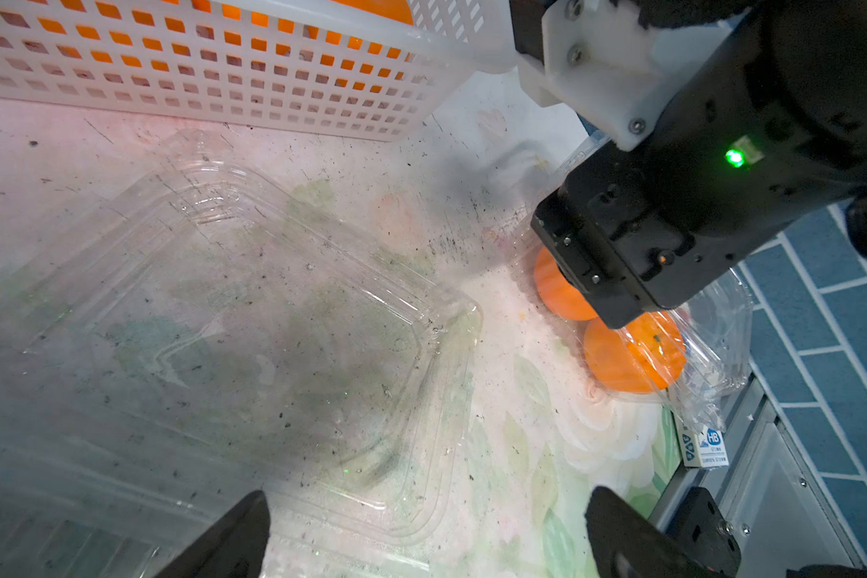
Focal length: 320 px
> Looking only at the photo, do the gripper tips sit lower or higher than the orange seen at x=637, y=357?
Lower.
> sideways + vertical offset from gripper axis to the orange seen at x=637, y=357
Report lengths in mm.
161 mm right, 58 mm down.
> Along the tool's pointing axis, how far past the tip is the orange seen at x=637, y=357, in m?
About 0.145 m.
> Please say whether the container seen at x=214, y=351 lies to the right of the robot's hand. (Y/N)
N.
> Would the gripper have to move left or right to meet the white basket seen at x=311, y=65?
Left.
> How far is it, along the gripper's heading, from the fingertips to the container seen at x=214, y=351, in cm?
About 8.3 cm.
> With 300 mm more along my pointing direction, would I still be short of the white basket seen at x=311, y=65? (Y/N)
N.
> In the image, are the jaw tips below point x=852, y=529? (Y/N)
N.
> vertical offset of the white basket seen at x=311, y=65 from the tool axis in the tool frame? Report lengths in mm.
118 mm up.
